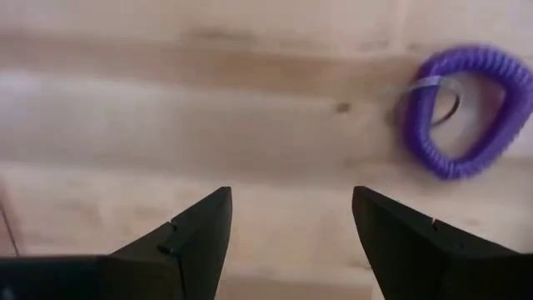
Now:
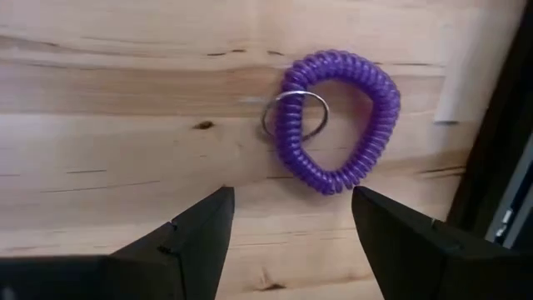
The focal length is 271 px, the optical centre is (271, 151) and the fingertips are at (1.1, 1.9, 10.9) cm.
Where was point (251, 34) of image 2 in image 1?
[396, 28]
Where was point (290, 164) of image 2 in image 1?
[413, 149]
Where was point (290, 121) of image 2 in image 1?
[420, 110]
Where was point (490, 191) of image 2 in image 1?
out of view
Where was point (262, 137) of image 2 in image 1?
[391, 122]
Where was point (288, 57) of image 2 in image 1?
[428, 49]
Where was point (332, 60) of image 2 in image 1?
[472, 55]
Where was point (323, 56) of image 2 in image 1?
[463, 51]
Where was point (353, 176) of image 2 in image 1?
[474, 166]
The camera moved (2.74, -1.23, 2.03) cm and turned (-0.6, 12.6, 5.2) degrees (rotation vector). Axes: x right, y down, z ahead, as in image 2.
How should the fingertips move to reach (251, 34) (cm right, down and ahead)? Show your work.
Same point in image 1: (396, 28)
Lens distortion: small
Corrected for the turn = (396, 28) rotated by (0.6, -12.6, -5.2) degrees = (319, 25)
Parallax in x = 319 - 251 = 68 px
Pixels from centre = 319 - 271 = 48 px
Depth = (focal length · move right - pixels from centre · move ahead) / parallax = (271 · 2.74 - 48 · 2.03) / 68 = (742.54 - 97.44) / 68 = 645.1 / 68 = 9.5 cm
Right of the camera = (x - centre x) · depth / focal length = (251 - 271) · 9.5 / 271 = -0.7 cm
Down from the camera = (y - centre y) · depth / focal length = (34 - 151) · 9.5 / 271 = -4.1 cm
From the fingertips = (right, down, depth) - fingertips = (-0.7, -4.1, 9.5) - (1.1, 1.9, 10.9) = (-1.8, -6.0, -1.4) cm
Between the fingers? no
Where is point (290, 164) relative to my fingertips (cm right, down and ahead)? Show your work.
Same point in image 1: (413, 149)
Lens distortion: small
Corrected for the turn = (413, 149) rotated by (0.6, -12.6, -5.2) degrees = (343, 137)
Parallax in x = 343 - 290 = 53 px
Pixels from centre = 343 - 271 = 72 px
Depth = (focal length · move right - pixels from centre · move ahead) / parallax = (271 · 2.74 - 72 · 2.03) / 53 = (742.54 - 146.16) / 53 = 596.38 / 53 = 11.3 cm
Right of the camera = (x - centre x) · depth / focal length = (290 - 271) · 11.3 / 271 = 0.8 cm
Down from the camera = (y - centre y) · depth / focal length = (164 - 151) · 11.3 / 271 = 0.5 cm
From the fingertips = (right, down, depth) - fingertips = (0.8, 0.5, 11.3) - (1.1, 1.9, 10.9) = (-0.3, -1.4, 0.4) cm
Between the fingers? maybe
